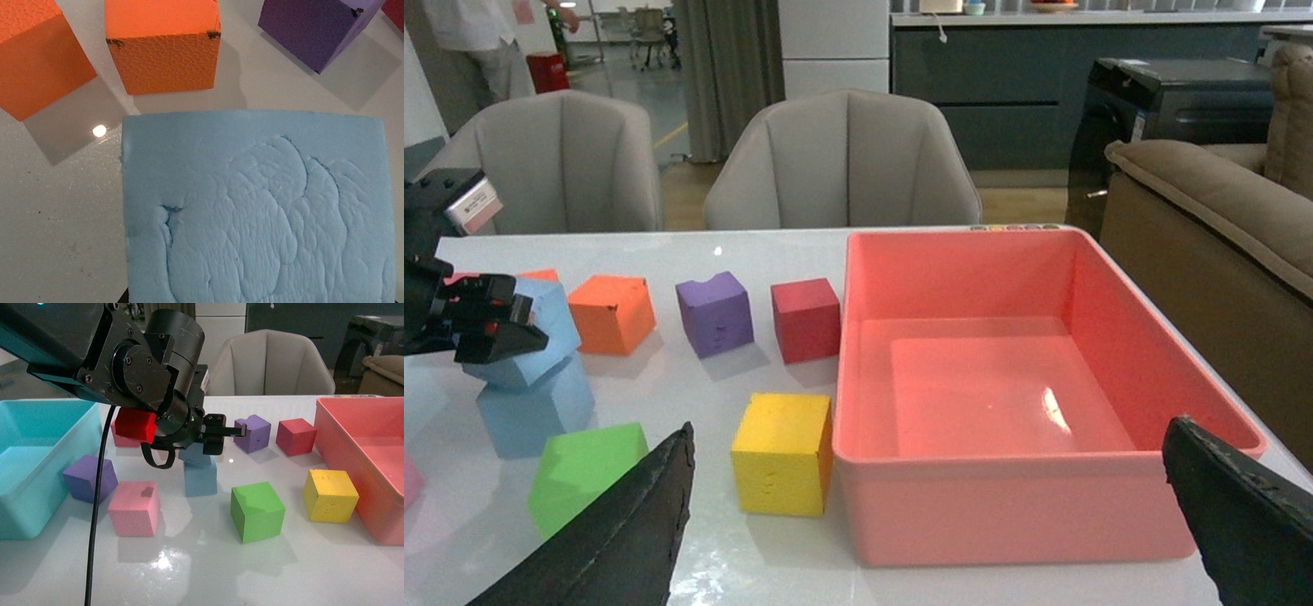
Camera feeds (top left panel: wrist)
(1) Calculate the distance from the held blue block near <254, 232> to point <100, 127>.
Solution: about 16.9cm
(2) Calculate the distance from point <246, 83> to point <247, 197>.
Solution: about 17.1cm
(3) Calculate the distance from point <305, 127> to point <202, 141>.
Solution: about 2.2cm
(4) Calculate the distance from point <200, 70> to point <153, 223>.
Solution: about 14.6cm
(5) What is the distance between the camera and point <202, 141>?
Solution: about 6.5cm
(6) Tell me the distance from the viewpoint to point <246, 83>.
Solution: about 22.3cm
